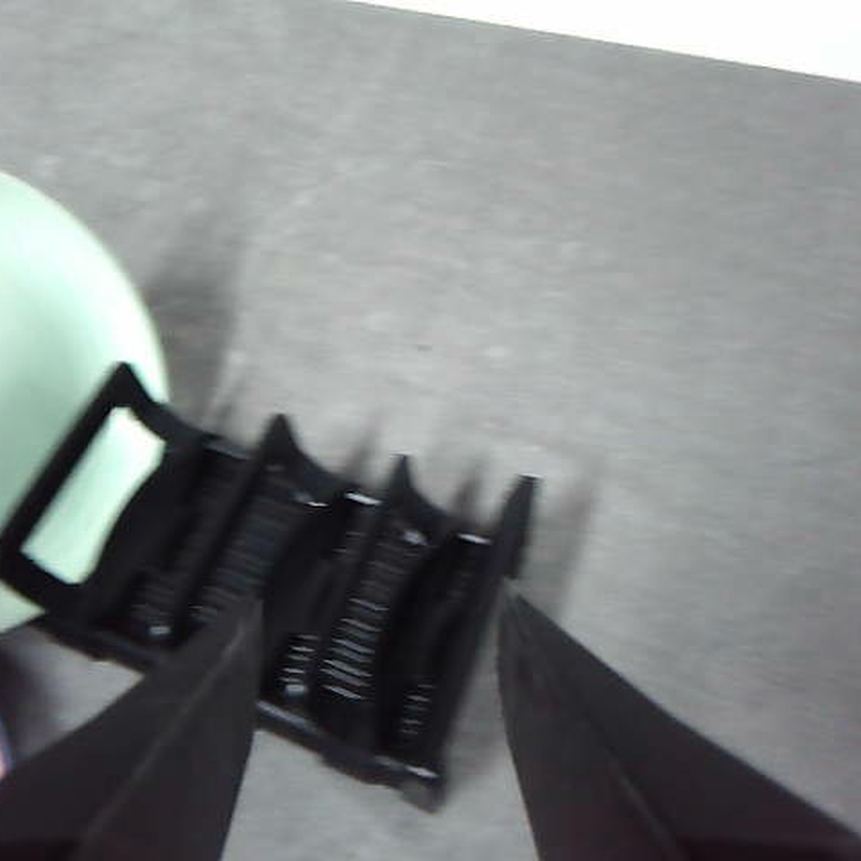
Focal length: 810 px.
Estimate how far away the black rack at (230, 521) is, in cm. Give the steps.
True size ≈ 18.5 cm
Opposite edges: (28, 491), (477, 642)
Apparent size = √((477 - 28)² + (642 - 491)²) = 474 px
Depth = focal length × true size / apparent size = 810 × 18.5 / 474 = 31.6 cm
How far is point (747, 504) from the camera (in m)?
0.377
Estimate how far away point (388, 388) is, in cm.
42.7
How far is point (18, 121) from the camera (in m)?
0.562
